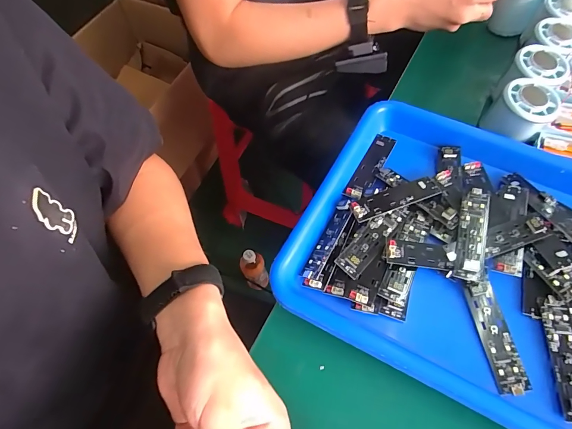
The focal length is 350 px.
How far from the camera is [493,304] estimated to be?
0.284 metres

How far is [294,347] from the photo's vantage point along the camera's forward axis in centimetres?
30.8

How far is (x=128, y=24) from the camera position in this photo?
3.825 feet

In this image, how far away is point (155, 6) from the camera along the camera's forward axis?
1.110m

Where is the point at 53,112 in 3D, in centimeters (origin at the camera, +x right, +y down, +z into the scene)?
(-15.3, -6.7, 24.0)

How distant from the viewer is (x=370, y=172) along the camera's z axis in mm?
362

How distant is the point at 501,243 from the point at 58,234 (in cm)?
35.0

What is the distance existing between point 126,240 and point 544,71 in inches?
18.13

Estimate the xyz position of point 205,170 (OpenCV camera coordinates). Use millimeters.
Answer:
(-267, -147, 1182)

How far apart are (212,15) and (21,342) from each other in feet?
1.307

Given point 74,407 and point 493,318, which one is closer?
point 493,318

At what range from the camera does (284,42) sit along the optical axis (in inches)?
18.36

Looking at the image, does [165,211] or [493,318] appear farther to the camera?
[165,211]

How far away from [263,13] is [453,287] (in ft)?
1.296

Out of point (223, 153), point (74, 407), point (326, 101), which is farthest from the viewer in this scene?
point (223, 153)

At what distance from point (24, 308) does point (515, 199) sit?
0.404m

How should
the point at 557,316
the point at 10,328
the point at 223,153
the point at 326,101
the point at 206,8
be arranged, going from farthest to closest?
1. the point at 223,153
2. the point at 326,101
3. the point at 206,8
4. the point at 557,316
5. the point at 10,328

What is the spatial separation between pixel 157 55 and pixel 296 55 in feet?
2.965

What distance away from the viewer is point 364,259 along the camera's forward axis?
0.308m

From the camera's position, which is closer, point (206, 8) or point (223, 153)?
point (206, 8)

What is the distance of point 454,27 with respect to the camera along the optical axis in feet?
1.417

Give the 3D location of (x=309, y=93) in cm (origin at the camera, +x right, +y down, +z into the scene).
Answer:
(3.8, -19.0, 55.1)

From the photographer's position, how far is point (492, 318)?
0.282 m
